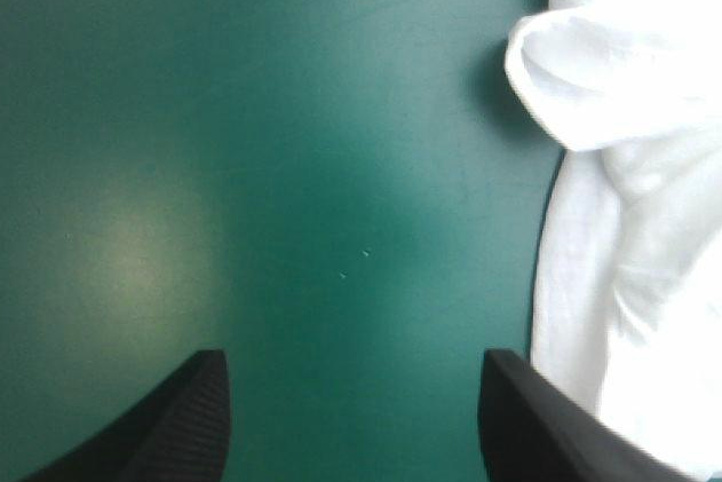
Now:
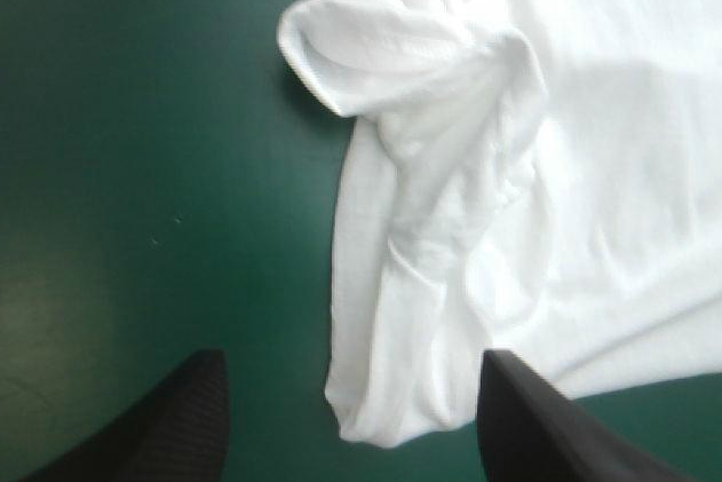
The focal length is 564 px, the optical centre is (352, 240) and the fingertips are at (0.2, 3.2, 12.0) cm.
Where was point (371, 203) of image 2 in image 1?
[587, 241]
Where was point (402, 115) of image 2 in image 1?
[640, 143]
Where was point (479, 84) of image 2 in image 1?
out of view
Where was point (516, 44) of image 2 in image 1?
out of view
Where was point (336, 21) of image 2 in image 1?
[577, 37]
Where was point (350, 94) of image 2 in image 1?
[581, 122]
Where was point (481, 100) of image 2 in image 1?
out of view
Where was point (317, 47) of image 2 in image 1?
[540, 62]
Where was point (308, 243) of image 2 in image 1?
[507, 282]
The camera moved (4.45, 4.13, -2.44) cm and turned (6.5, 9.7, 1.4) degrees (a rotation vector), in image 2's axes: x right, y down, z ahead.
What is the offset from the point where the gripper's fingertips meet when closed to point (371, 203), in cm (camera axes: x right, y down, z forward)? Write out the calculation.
Match in image 1: (587, 241)
Lens distortion: small
With the camera's turn undone = (587, 241) rotated by (-6.5, -9.7, -1.4) degrees = (483, 299)
Parallax in x = 483 - 371 = 112 px
Pixels from centre = 483 - 352 = 131 px
Depth = (focal length * move right - pixels from centre * move ahead) / parallax = (564 * 4.45 - 131 * (-2.44)) / 112 = (2509.8 - (-319.64)) / 112 = 2829.44 / 112 = 25.3 cm
Right of the camera = (x - centre x) * depth / focal length = (371 - 352) * 25.3 / 564 = 0.9 cm
Down from the camera = (y - centre y) * depth / focal length = (203 - 240) * 25.3 / 564 = -1.7 cm
From the fingertips = (right, down, depth) - fingertips = (0.9, -1.7, 25.3) - (0.2, 3.2, 12.0) = (0.7, -4.9, 13.3) cm
Between the fingers? no
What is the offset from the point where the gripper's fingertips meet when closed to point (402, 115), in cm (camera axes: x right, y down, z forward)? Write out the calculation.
Match in image 1: (640, 143)
Lens distortion: small
With the camera's turn undone = (640, 143) rotated by (-6.5, -9.7, -1.4) degrees = (524, 207)
Parallax in x = 524 - 402 = 122 px
Pixels from centre = 524 - 352 = 172 px
Depth = (focal length * move right - pixels from centre * move ahead) / parallax = (564 * 4.45 - 172 * (-2.44)) / 122 = (2509.8 - (-419.68)) / 122 = 2929.48 / 122 = 24.0 cm
Right of the camera = (x - centre x) * depth / focal length = (402 - 352) * 24.0 / 564 = 2.1 cm
Down from the camera = (y - centre y) * depth / focal length = (115 - 240) * 24.0 / 564 = -5.3 cm
From the fingertips = (right, down, depth) - fingertips = (2.1, -5.3, 24.0) - (0.2, 3.2, 12.0) = (1.9, -8.5, 12.0) cm
Between the fingers? no
